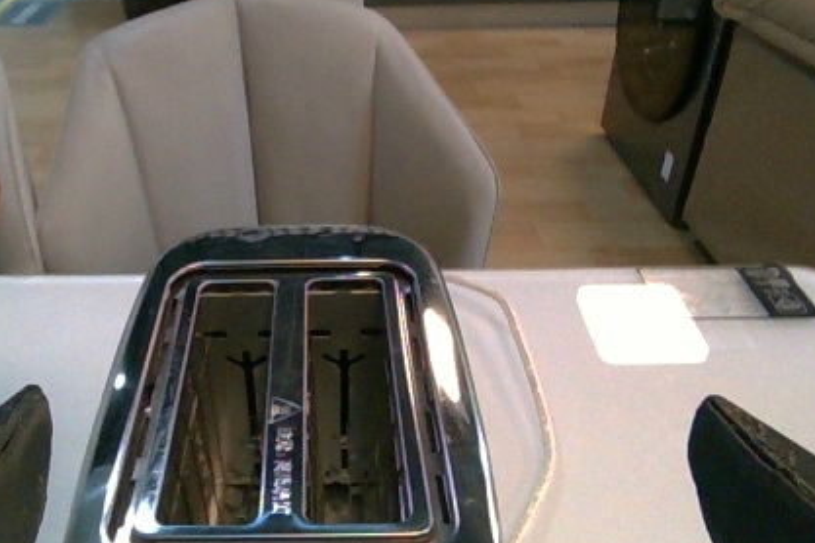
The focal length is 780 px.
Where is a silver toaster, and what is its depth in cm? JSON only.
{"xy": [286, 534], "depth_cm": 26.1}
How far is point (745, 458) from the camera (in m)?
0.088
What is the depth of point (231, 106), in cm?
88.6
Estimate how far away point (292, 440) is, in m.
0.297
